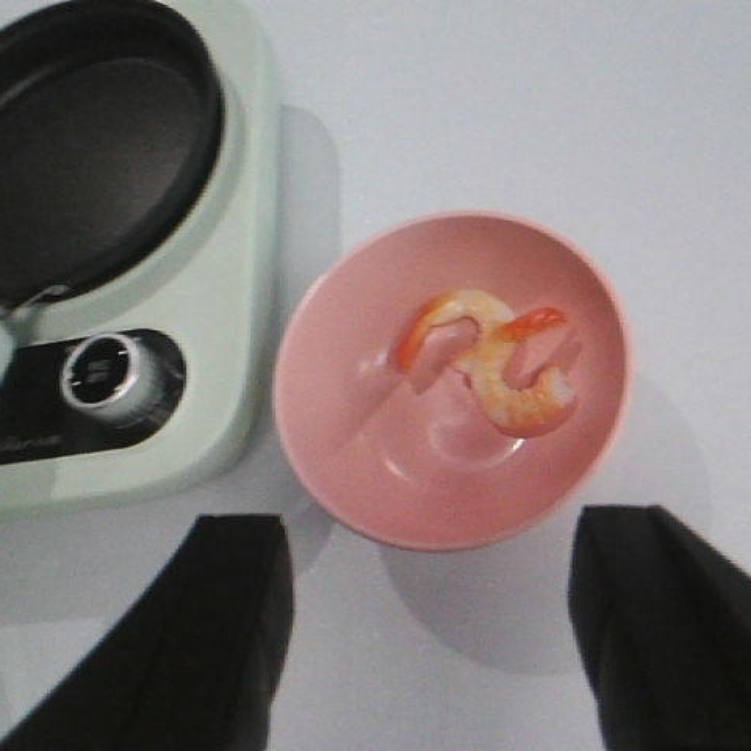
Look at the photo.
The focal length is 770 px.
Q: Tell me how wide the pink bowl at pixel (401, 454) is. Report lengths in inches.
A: About 5.2 inches
